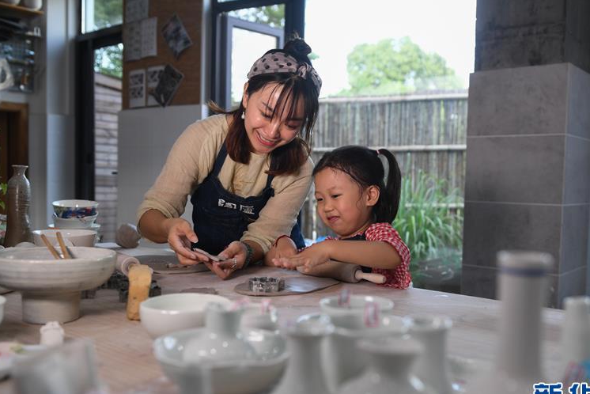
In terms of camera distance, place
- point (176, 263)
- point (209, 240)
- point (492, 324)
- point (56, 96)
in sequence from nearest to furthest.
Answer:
point (492, 324) < point (176, 263) < point (209, 240) < point (56, 96)

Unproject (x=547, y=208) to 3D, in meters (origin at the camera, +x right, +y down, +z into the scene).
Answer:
(1.19, 0.05, 2.64)

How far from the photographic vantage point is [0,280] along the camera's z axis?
1.11 meters

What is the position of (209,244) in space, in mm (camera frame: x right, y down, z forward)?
(-322, 182, 2135)

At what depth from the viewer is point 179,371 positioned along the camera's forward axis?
570mm

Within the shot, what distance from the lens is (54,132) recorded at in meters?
5.56

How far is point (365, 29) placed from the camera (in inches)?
186

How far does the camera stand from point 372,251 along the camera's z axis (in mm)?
1651

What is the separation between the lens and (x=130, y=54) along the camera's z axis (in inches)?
197

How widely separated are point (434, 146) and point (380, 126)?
57 centimetres

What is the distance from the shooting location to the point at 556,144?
260 centimetres

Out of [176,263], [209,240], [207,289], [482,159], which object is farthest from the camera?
[482,159]

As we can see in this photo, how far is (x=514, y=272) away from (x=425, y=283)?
3.93 m

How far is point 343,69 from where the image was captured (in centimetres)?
501

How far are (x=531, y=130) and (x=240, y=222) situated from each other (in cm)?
151

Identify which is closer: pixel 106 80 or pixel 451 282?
pixel 451 282

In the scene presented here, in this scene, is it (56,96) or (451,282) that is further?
(56,96)

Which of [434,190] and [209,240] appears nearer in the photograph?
[209,240]

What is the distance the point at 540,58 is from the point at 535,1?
277mm

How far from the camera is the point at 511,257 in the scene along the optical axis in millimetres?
544

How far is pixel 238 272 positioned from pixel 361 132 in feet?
12.8

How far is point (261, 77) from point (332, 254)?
0.64 metres

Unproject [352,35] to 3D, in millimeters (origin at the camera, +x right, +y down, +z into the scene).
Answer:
(475, -1332, 4692)
